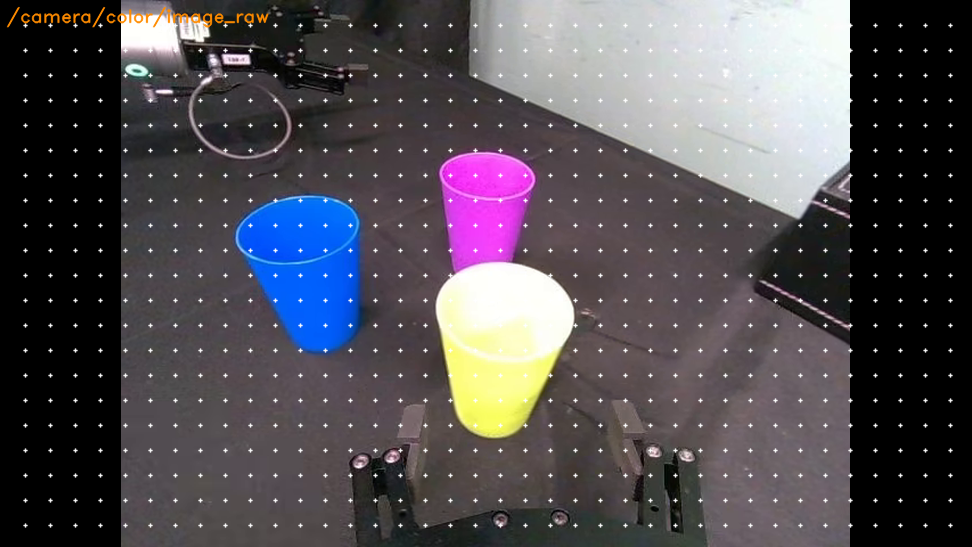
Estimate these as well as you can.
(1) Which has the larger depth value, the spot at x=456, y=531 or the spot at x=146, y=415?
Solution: The spot at x=146, y=415
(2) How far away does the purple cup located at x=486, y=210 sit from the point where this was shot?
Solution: About 281 mm
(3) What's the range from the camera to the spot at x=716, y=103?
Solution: About 693 mm
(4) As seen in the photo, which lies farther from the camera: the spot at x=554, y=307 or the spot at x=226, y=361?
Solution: The spot at x=226, y=361
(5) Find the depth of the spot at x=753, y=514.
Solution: About 226 mm
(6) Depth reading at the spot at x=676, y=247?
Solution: About 393 mm
